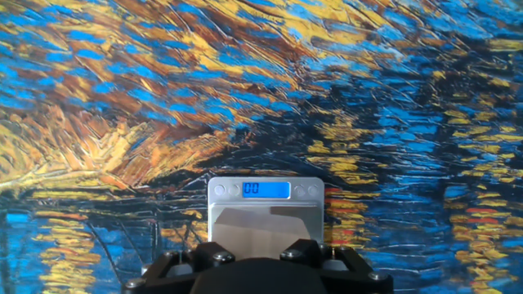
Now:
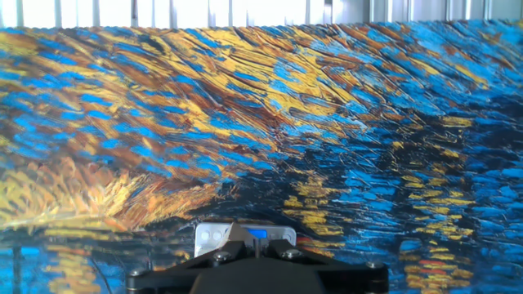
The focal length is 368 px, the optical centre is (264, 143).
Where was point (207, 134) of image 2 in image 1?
[217, 72]
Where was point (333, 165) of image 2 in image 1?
[364, 102]
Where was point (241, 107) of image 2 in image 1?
[255, 38]
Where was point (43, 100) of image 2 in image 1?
[25, 40]
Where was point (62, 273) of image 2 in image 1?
[55, 241]
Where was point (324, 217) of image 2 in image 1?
[355, 163]
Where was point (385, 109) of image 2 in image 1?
[423, 34]
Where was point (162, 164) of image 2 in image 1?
[165, 109]
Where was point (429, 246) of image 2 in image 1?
[477, 191]
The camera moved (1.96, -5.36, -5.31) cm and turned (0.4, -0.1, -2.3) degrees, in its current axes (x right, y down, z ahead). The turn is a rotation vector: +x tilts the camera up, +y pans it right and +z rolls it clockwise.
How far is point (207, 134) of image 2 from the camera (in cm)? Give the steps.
Match in image 1: (217, 72)
Lens distortion: small
Without the rotation = (217, 72) rotated by (-0.4, 0.1, 2.3) degrees = (221, 73)
Disparity in y = 73 - 134 = -61 px
Pixels from centre = 73 - 143 = -70 px
Depth = (focal length × move down - pixels from centre × move ahead) / disparity = (368 × (-5.36) - (-70) × (-5.31)) / (-61) = (-1972.48 - 371.7) / (-61) = -2344.18 / (-61) = 38.4 cm
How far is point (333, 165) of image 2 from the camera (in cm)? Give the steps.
Match in image 1: (364, 102)
Lens distortion: small
Without the rotation = (364, 102) rotated by (-0.4, 0.1, 2.3) degrees = (366, 109)
Disparity in y = 109 - 165 = -56 px
Pixels from centre = 109 - 143 = -34 px
Depth = (focal length × move down - pixels from centre × move ahead) / disparity = (368 × (-5.36) - (-34) × (-5.31)) / (-56) = (-1972.48 - 180.54) / (-56) = -2153.02 / (-56) = 38.4 cm
